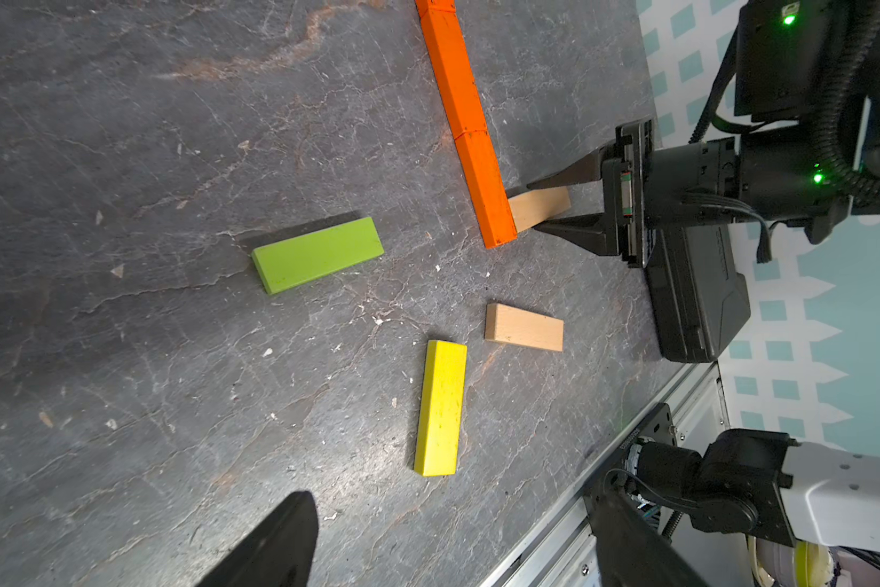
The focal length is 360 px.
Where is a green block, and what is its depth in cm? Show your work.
Location: (294, 261)
Opposite edges: (258, 273), (377, 233)
Size in pixels = sqrt((377 - 258)^2 + (273 - 233)^2) = 126 px
Actual size ≈ 7.4 cm
Distance from the camera = focal length * actual size / size in pixels = 360 * 7.4 / 126 = 21.1 cm
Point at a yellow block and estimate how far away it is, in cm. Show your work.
Location: (446, 354)
Opposite edges: (421, 407), (461, 411)
Size in pixels = sqrt((461 - 421)^2 + (411 - 407)^2) = 40 px
Actual size ≈ 3.0 cm
Distance from the camera = focal length * actual size / size in pixels = 360 * 3.0 / 40 = 27.0 cm
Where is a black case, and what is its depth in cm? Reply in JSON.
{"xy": [696, 283], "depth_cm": 44.0}
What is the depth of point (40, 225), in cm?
15.6
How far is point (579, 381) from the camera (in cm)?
38.1
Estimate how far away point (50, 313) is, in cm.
15.6
